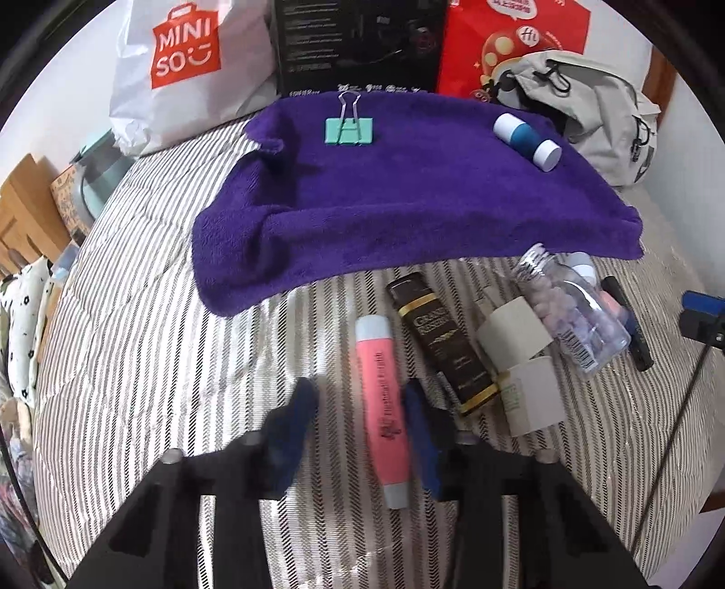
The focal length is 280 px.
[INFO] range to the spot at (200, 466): 61 millimeters
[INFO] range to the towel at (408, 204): 131 millimeters
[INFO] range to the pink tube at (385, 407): 112 millimeters
